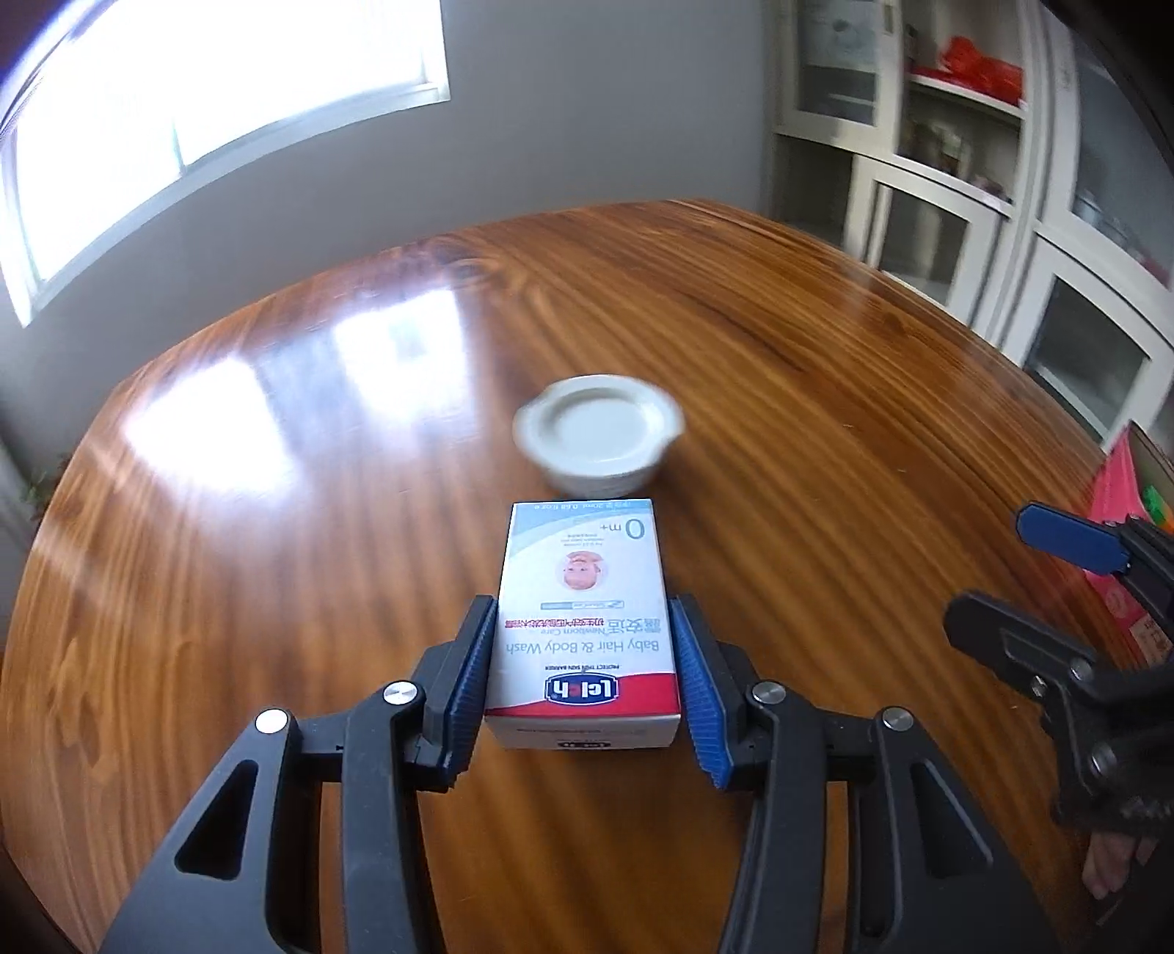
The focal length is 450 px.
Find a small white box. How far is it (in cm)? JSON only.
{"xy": [580, 671], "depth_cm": 10.1}
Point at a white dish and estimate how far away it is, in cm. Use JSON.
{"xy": [596, 432], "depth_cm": 18.7}
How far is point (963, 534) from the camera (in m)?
0.16
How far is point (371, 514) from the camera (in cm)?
18.8
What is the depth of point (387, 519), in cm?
18.5
